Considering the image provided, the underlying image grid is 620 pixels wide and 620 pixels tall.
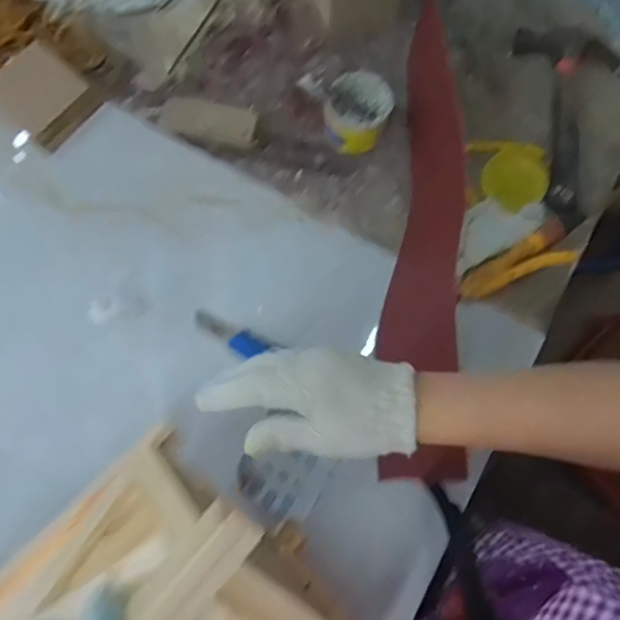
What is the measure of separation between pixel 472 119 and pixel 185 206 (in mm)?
387

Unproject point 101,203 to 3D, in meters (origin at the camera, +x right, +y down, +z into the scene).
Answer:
(-0.247, -0.127, 0.635)

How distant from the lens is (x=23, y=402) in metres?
0.58

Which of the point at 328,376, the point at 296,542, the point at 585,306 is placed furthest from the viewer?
the point at 585,306

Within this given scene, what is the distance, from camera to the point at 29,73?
654 millimetres

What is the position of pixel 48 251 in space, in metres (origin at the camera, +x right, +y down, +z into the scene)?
(-0.297, -0.066, 0.609)

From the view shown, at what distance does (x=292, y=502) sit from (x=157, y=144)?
448 mm

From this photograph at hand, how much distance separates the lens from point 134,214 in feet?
2.06

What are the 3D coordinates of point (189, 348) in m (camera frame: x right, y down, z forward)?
(-0.134, 0.043, 0.592)

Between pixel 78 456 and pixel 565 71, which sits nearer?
pixel 78 456

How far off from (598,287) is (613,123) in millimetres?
659

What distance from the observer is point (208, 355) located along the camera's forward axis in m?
0.59

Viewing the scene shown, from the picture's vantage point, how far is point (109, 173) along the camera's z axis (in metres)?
0.64

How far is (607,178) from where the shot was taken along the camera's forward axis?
63.8 centimetres

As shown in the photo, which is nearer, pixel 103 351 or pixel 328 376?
pixel 328 376

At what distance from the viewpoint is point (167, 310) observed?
596 mm

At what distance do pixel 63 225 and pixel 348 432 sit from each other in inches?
17.35

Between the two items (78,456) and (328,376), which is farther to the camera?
(78,456)

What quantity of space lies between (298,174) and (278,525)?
0.41m

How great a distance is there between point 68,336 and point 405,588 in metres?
0.44

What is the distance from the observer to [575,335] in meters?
1.27

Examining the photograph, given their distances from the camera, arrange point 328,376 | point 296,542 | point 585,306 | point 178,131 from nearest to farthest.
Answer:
point 328,376
point 296,542
point 178,131
point 585,306

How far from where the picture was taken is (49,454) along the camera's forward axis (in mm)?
565
